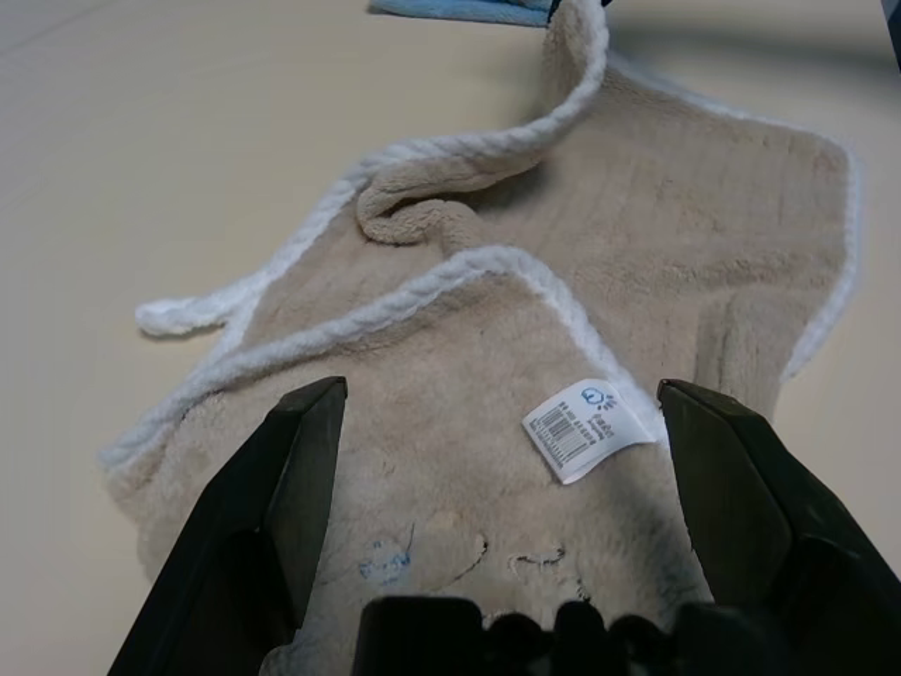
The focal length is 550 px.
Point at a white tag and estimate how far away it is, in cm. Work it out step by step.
Location: (589, 426)
Edge pixels: (545, 457), (626, 403)
Size in the image = sqrt((626 - 545)**2 + (457 - 403)**2) = 97 px
Physical size ~ 2.8 cm
Depth = focal length * physical size / size in the image = 550 * 2.8 / 97 = 15.9 cm
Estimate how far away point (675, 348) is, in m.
0.186
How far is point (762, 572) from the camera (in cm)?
7.8
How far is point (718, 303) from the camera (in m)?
0.198
